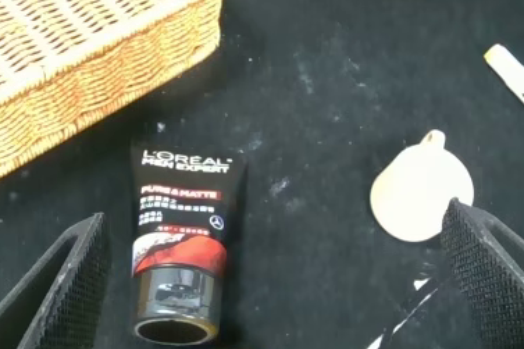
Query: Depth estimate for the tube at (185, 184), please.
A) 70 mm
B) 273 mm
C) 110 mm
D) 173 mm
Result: B) 273 mm
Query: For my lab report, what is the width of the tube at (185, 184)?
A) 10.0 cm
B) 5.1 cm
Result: B) 5.1 cm
